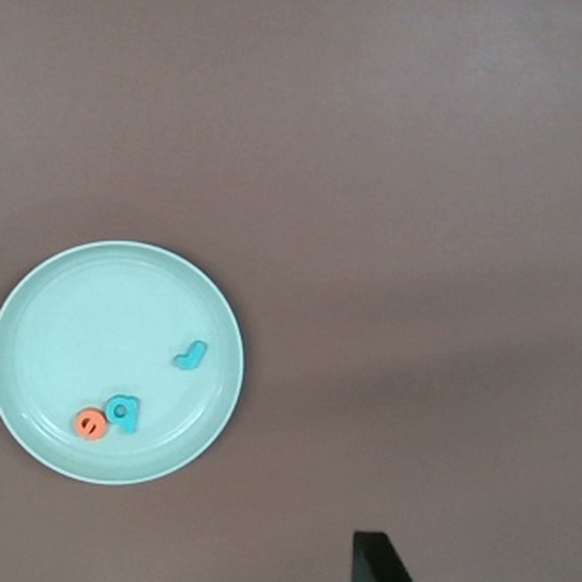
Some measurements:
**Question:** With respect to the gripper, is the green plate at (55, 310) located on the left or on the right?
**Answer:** left

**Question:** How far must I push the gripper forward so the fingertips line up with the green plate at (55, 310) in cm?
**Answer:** 37.4

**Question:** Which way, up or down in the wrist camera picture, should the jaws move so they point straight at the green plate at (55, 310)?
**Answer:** up

